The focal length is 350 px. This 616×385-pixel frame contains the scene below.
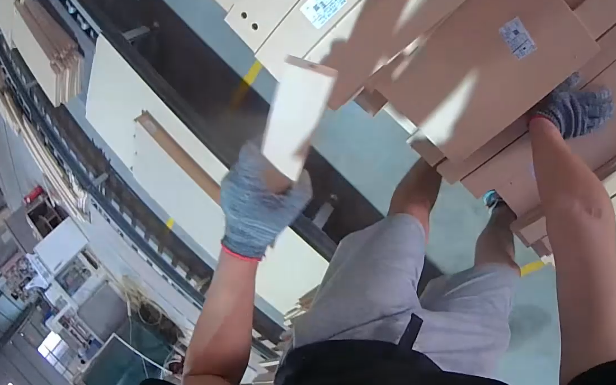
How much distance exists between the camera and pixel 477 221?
4.048 ft

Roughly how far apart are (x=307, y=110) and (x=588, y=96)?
49.7 cm

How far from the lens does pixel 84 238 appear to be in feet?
11.228

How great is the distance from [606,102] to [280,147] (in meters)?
0.570

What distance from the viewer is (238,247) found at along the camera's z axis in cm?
42.3

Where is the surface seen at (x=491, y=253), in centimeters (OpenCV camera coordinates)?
(51.3, 17.8, 86.3)

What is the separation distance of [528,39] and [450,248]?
108.7 cm

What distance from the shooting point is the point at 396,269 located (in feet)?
2.052

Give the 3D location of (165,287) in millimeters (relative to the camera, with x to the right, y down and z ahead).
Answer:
(-1064, 700, 2320)

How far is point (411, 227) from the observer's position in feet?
2.402

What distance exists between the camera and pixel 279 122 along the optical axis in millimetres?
354

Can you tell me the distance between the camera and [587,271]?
23.7 centimetres

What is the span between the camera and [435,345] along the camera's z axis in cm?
52.6

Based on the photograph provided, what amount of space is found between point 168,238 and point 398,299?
2242mm

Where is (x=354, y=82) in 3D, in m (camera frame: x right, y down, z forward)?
(0.065, -0.159, 0.479)

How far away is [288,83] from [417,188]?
26.62 inches

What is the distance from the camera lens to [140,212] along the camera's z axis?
8.337 ft
